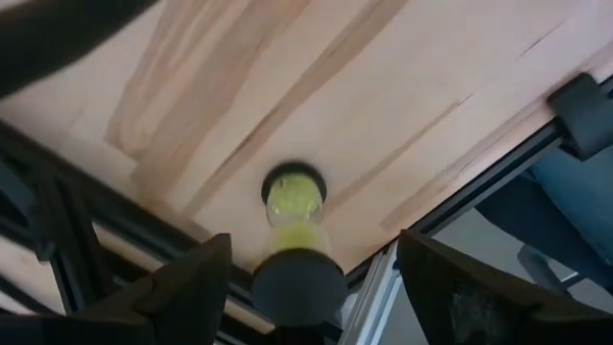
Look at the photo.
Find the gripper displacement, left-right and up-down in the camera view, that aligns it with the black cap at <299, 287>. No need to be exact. 0.01 meters to the left, 0.04 meters down
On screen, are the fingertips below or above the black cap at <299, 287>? Above
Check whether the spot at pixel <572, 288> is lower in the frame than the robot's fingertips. Yep
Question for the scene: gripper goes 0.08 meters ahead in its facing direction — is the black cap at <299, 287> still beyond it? Nope
